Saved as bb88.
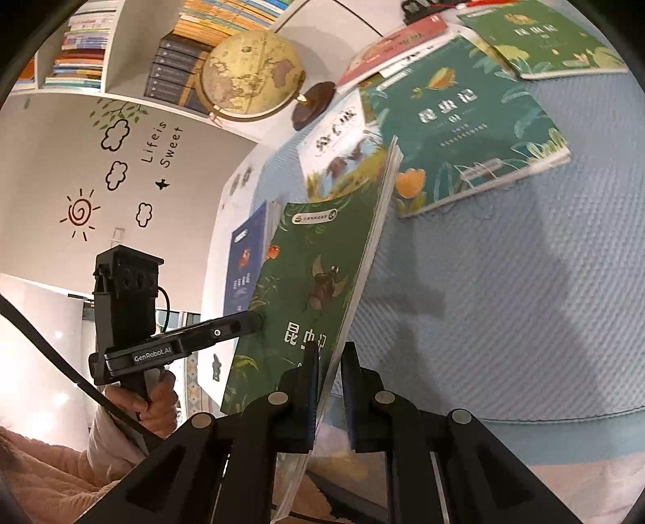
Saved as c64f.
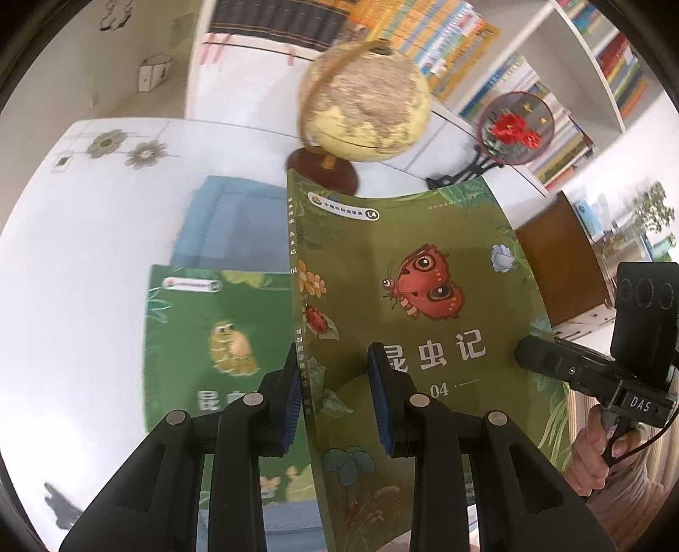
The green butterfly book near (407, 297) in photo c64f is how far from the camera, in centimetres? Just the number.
15.3
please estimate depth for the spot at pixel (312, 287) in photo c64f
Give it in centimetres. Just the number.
12.9
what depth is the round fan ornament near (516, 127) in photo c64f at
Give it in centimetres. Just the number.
38.9
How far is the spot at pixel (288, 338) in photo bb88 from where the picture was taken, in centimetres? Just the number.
17.8
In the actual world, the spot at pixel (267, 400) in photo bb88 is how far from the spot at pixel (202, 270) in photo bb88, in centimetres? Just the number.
173.1
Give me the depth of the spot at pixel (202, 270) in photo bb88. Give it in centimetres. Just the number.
158.7
